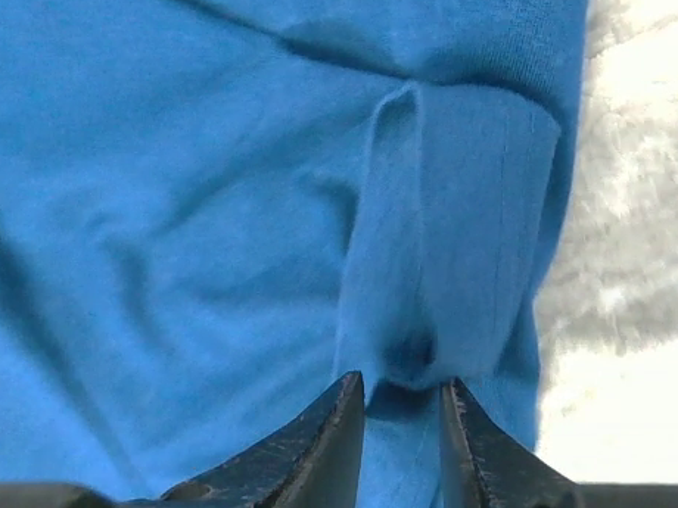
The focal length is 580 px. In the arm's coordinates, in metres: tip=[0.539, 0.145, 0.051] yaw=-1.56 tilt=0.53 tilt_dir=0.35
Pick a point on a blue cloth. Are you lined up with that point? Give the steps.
Blue cloth: at (233, 184)
Where the gripper would land: (408, 367)
Gap right in the picture ≈ -0.050 m
Gap up in the picture ≈ 0.047 m
Picture right, in the arm's axes = (cos(yaw), sin(yaw)) = (cos(-1.56), sin(-1.56)) = (0.011, -1.000)
Picture up, in the arm's axes = (-sin(yaw), cos(yaw)) = (1.000, 0.011)
Move = gap right × picture right + gap up × picture up = -0.050 × (0.011, -1.000) + 0.047 × (1.000, 0.011) = (0.046, 0.051) m
New position = tip + move = (0.539, 0.145) + (0.046, 0.051) = (0.585, 0.196) m
Distance to move = √(0.046² + 0.051²) = 0.069 m
Lined up (within 0.02 m)? 0.069 ≥ 0.02, so no
